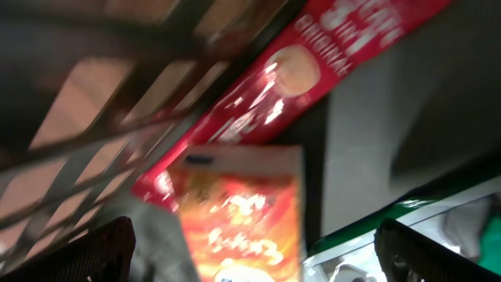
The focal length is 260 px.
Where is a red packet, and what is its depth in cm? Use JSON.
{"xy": [314, 63], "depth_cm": 9.1}
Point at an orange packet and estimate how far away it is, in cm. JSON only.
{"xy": [243, 219], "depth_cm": 9.7}
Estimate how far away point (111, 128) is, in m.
0.07
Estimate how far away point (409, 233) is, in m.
0.08
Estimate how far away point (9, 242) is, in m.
0.09
